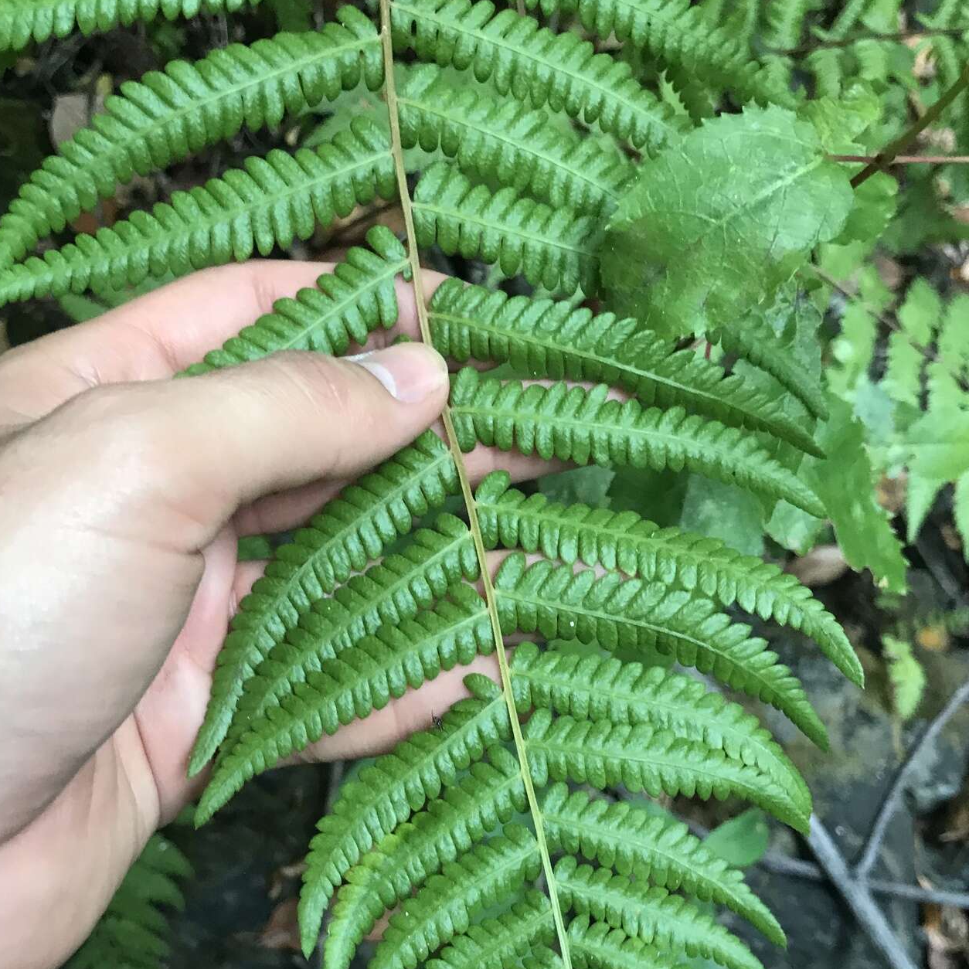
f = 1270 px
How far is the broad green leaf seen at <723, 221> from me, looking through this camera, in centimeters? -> 26 cm.
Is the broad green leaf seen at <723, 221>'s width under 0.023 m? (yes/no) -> No.
